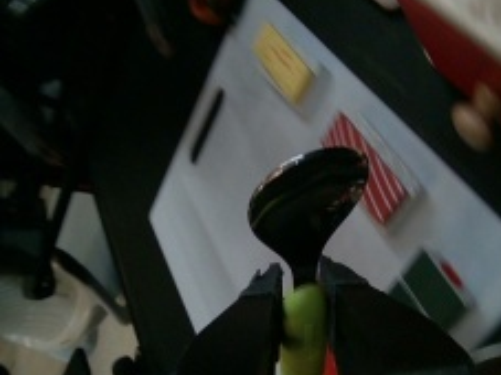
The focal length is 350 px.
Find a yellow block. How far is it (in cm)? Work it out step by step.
Location: (281, 62)
Edge pixels: (267, 74), (297, 51)
Size in the image = √((297 − 267)² + (74 − 51)²) = 38 px
Physical size ≈ 3.2 cm
Distance = focal length × physical size ÷ size in the image = 350 × 3.2 ÷ 38 = 29.5 cm
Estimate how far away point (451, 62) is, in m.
0.20
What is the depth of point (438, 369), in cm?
7.3
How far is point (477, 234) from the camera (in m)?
0.23
